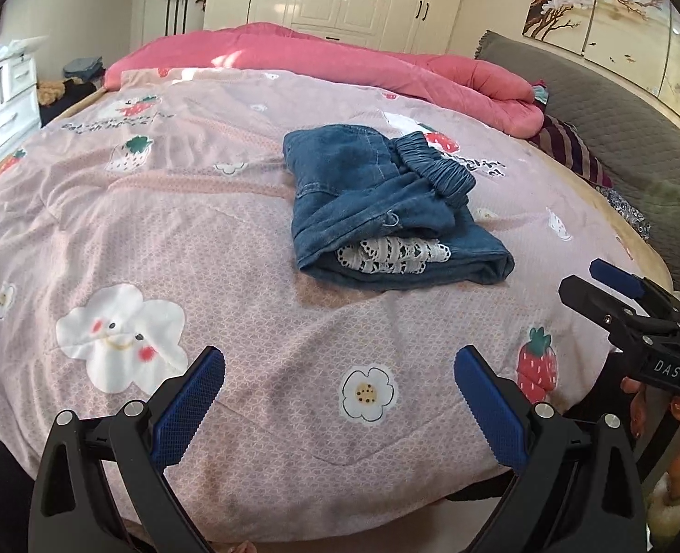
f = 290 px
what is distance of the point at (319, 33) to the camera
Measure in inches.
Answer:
Close to 74.2in.
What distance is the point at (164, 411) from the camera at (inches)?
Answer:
Looks like 2.5in.
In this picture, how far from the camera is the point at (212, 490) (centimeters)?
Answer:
10.7cm.
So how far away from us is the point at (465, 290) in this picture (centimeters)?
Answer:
21.3cm from the camera.
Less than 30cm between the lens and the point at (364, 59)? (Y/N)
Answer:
N.
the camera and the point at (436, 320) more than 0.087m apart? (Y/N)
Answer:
Y.
